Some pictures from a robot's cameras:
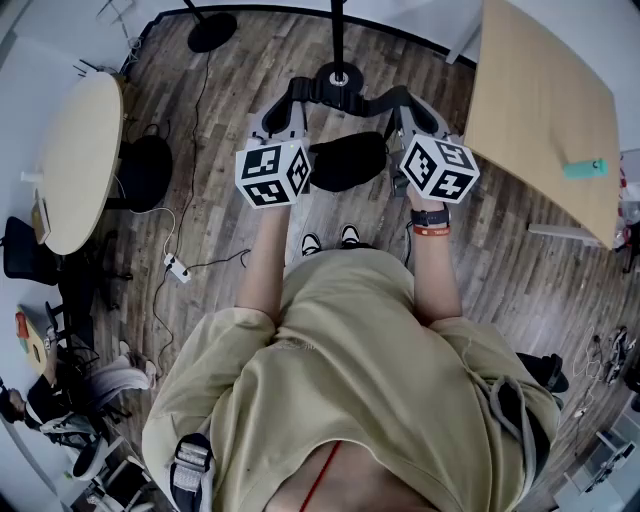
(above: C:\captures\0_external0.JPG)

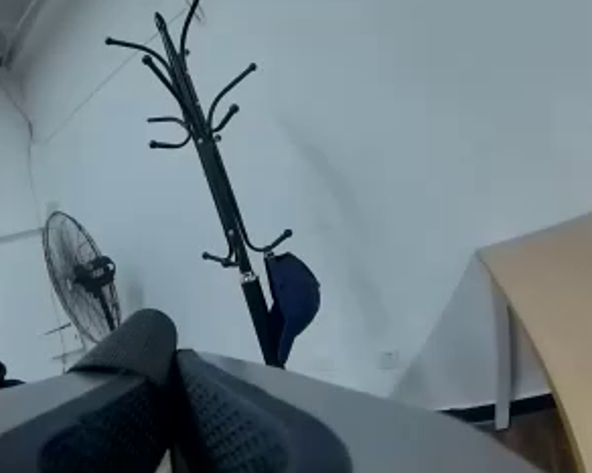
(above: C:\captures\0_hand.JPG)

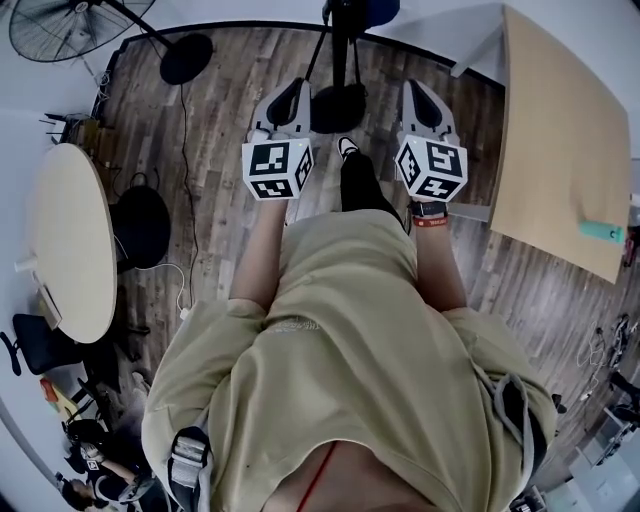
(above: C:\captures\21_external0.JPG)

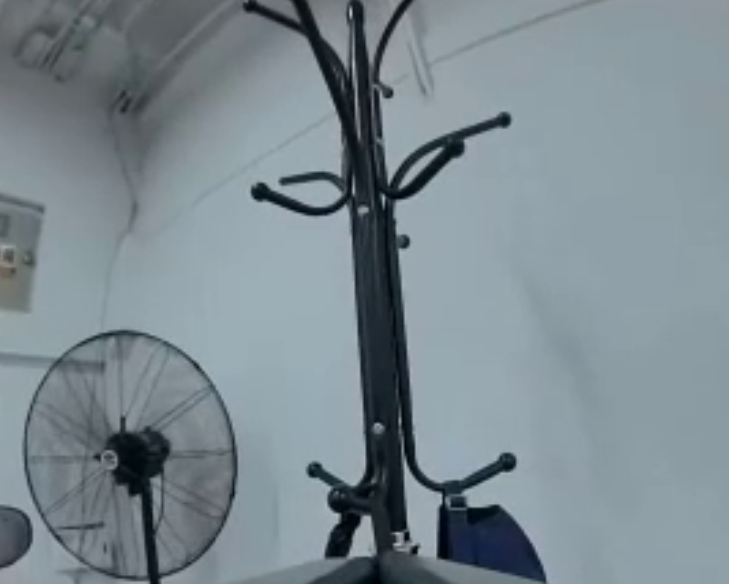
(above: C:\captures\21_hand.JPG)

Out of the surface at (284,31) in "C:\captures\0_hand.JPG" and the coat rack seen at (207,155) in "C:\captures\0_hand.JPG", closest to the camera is the coat rack seen at (207,155) in "C:\captures\0_hand.JPG".
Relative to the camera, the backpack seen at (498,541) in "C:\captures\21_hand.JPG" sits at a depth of 0.4 metres.
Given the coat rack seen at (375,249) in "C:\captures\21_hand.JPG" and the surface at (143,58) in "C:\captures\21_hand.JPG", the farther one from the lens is the surface at (143,58) in "C:\captures\21_hand.JPG".
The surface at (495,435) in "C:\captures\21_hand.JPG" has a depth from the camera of 0.9 metres.
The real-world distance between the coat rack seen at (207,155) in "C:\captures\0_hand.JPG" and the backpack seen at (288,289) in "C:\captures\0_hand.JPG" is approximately 0.4 metres.
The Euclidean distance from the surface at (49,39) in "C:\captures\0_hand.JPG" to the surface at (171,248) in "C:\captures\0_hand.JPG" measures 1.9 metres.
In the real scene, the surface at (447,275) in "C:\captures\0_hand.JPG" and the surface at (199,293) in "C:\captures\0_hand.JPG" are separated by 1.2 metres, point to point.
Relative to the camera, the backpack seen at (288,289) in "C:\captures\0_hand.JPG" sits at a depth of 0.8 metres.
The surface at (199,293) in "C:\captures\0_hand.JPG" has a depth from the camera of 1.7 metres.
